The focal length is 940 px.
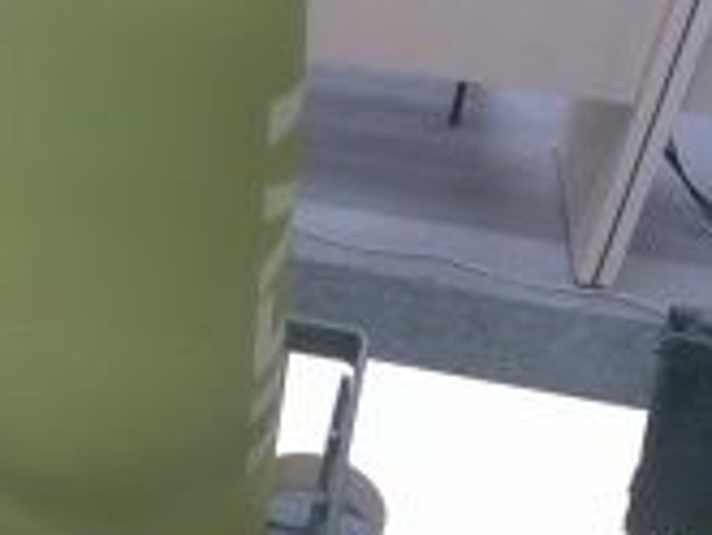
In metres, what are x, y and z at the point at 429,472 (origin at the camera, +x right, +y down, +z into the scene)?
(0.024, 0.074, 0.348)

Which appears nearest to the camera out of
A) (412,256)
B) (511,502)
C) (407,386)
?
(511,502)

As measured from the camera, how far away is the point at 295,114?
156mm

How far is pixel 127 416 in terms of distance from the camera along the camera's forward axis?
0.16 m

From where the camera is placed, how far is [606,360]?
154.8 cm

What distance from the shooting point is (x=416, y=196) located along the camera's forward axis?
191.5 centimetres

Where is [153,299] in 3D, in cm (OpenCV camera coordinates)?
(-3.3, 0.5, 14.9)

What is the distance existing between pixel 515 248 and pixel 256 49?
1698 millimetres

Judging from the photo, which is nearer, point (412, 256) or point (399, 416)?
point (399, 416)

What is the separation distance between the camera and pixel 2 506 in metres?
0.18

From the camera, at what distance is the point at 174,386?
16.0cm

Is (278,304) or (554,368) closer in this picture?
(278,304)

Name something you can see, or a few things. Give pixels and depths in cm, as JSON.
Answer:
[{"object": "tall matte-green metal bottle", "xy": [97, 174], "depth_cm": 13.4}]

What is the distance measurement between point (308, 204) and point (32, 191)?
66.91 inches

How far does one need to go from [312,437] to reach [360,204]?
152.0cm

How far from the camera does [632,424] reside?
390 millimetres

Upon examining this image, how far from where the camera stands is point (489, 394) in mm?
392

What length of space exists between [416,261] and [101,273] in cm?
158.3
